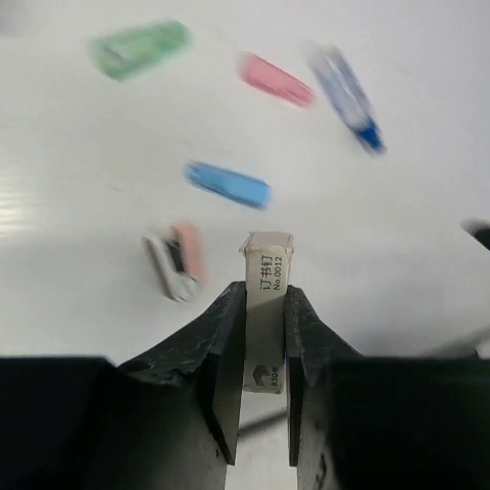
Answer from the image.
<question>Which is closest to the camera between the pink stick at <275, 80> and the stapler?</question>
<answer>the stapler</answer>
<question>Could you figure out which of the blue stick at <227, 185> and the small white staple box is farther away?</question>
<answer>the blue stick</answer>
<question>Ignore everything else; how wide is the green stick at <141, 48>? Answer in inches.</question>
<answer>approximately 1.4 in</answer>
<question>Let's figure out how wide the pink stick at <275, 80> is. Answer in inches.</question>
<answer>approximately 1.1 in</answer>
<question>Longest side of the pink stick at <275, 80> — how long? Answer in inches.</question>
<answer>approximately 3.6 in</answer>
